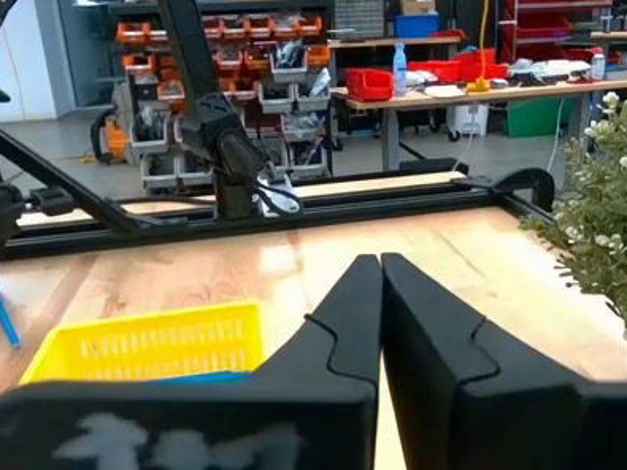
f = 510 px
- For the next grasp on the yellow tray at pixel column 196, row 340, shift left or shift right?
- Left.
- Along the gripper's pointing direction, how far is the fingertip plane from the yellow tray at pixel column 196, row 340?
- Approximately 8.7 in.
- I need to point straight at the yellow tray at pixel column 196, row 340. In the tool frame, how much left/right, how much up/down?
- Left 4.3 in, down 7.3 in.
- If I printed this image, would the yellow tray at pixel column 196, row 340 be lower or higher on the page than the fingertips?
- Lower.
